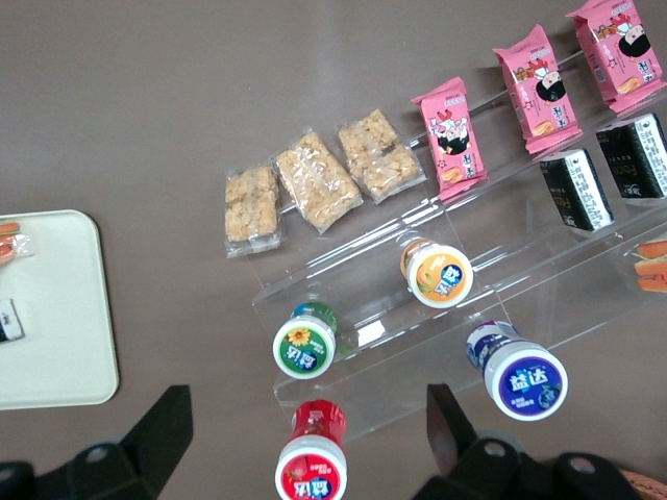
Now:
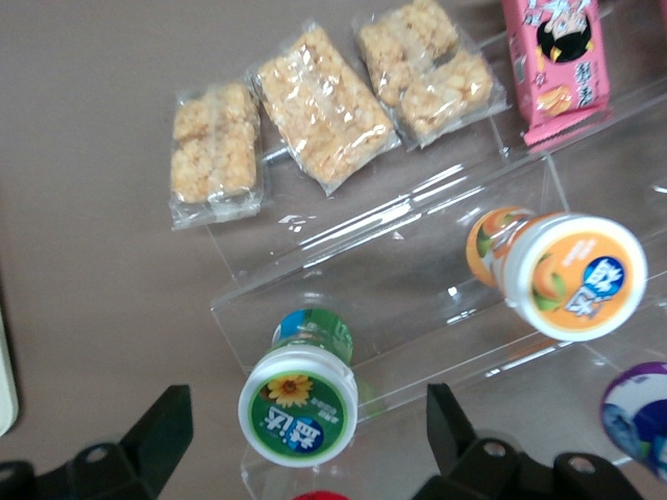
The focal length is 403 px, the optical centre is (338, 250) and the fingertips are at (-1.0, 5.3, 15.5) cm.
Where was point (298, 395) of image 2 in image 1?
[303, 339]
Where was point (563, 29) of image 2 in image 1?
[452, 136]
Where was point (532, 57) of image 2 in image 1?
[436, 152]
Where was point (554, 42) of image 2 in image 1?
[448, 143]
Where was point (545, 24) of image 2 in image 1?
[442, 133]
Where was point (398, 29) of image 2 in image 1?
[361, 133]
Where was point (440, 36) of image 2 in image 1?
[386, 137]
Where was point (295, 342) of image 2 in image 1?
[301, 314]
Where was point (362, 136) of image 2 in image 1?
[340, 199]
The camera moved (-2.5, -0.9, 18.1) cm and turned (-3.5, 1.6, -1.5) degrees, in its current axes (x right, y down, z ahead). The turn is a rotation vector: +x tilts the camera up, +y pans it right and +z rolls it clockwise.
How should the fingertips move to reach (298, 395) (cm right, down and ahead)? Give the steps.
Match in image 1: (303, 339)
Lens distortion: small
Corrected for the turn = (303, 339) rotated by (3.5, -1.6, 1.5) degrees = (290, 313)
Parallax in y = 313 - 395 = -82 px
Pixels from centre = 313 - 250 = 63 px
Depth = (focal length * move down - pixels from centre * move ahead) / parallax = (403 * (-0.9) - 63 * 18.1) / (-82) = (-362.7 - 1140.3) / (-82) = -1503 / (-82) = 18.3 cm
Right of the camera = (x - centre x) * depth / focal length = (298 - 338) * 18.3 / 403 = -1.8 cm
Down from the camera = (y - centre y) * depth / focal length = (395 - 250) * 18.3 / 403 = 6.6 cm
From the fingertips = (right, down, depth) - fingertips = (-1.8, 6.6, 18.3) - (-1.0, 5.3, 15.5) = (-0.8, 1.3, 2.8) cm
Between the fingers? no
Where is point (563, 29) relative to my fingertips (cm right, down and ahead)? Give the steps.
Match in image 1: (452, 136)
Lens distortion: small
Corrected for the turn = (452, 136) rotated by (3.5, -1.6, 1.5) degrees = (445, 113)
Parallax in x = 445 - 563 = -118 px
Pixels from centre = 445 - 338 = 107 px
Depth = (focal length * move right - pixels from centre * move ahead) / parallax = (403 * (-2.5) - 107 * 18.1) / (-118) = (-1007.5 - 1936.7) / (-118) = -2944.2 / (-118) = 25.0 cm
Right of the camera: about 14.2 cm
Down from the camera: about -13.9 cm
From the fingertips = (right, down, depth) - fingertips = (14.2, -13.9, 25.0) - (-1.0, 5.3, 15.5) = (15.2, -19.2, 9.5) cm
Between the fingers? no
